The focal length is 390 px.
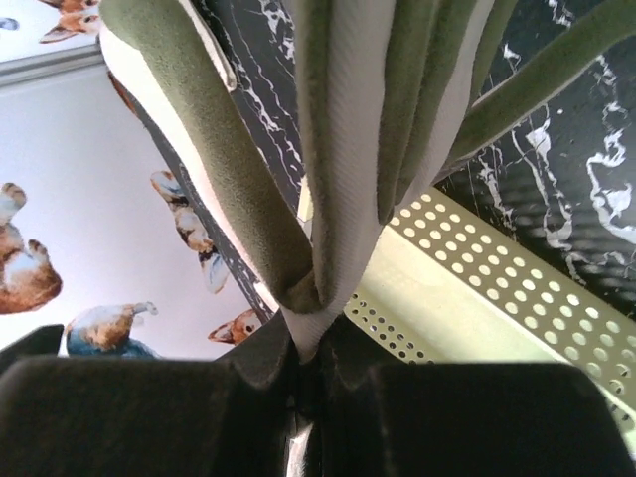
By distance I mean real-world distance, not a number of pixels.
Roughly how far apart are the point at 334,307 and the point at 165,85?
0.06 meters

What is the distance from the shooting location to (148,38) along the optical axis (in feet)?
0.26

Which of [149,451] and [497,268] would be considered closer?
[149,451]

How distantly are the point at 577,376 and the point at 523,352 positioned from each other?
0.38 meters

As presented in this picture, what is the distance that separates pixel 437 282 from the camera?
40.2 centimetres

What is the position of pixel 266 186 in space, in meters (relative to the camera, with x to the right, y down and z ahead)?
(-0.012, -0.013, 0.088)

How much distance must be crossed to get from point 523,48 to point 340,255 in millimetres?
240

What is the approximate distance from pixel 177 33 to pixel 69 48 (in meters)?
0.88

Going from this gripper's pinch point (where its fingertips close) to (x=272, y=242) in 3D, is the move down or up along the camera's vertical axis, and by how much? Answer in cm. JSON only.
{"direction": "up", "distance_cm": 2.0}

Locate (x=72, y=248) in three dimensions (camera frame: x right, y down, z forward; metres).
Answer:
(-0.471, 0.012, 0.737)

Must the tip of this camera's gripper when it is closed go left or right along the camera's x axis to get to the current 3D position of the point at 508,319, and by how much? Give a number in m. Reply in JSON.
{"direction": "right", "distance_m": 0.131}

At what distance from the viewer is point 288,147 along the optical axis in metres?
0.48

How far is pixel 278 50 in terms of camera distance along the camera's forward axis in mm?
405

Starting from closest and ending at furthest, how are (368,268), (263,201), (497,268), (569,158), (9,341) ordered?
(263,201), (569,158), (497,268), (368,268), (9,341)

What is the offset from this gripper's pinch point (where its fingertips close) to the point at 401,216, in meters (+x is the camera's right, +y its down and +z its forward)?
(0.069, -0.041, 0.161)

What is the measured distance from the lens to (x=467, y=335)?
40.6cm

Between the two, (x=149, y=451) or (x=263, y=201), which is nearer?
(x=149, y=451)

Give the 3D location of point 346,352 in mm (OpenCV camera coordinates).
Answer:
(6, 23, 82)

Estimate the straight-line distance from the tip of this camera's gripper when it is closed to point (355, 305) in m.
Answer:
0.34

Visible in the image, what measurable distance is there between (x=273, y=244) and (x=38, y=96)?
34.87 inches

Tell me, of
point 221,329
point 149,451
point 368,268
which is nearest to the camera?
point 149,451

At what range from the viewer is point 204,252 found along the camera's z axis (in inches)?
34.57

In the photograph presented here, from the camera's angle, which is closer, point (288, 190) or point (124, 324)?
point (288, 190)

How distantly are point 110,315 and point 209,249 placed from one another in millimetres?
239

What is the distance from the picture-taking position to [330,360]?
7.9 centimetres

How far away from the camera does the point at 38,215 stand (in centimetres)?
71.5

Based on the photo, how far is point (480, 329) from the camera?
389 mm
